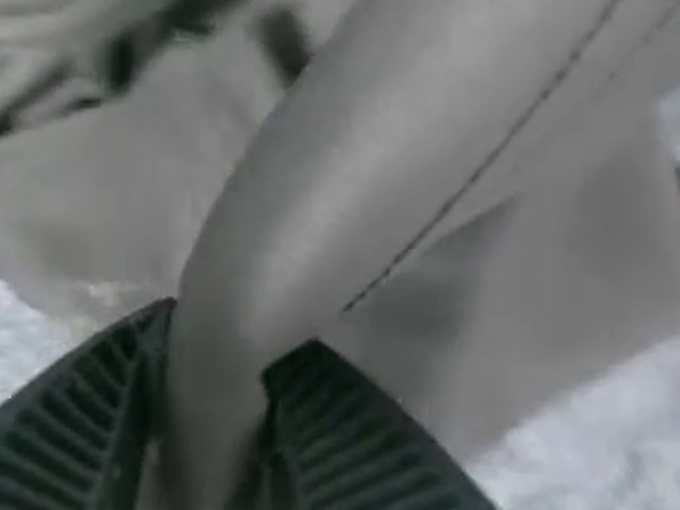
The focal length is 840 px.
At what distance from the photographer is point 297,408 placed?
0.108m

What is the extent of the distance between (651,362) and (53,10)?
175 mm

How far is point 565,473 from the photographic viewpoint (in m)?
0.251

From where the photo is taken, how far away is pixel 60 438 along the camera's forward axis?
0.097 meters

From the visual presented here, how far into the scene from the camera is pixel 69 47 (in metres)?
0.171

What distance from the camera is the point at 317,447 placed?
10.2 centimetres

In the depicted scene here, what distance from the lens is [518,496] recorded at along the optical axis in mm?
255

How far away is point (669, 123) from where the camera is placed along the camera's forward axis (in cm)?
20.1

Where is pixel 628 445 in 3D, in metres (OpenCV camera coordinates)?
(0.080, 0.053, 0.247)

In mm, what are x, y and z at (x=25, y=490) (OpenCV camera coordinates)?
(-33, 25, 89)

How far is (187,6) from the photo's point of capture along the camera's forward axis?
16.9 cm

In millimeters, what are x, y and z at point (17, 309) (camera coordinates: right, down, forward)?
(-84, 14, 214)

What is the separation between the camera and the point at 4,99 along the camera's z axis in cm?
17.5
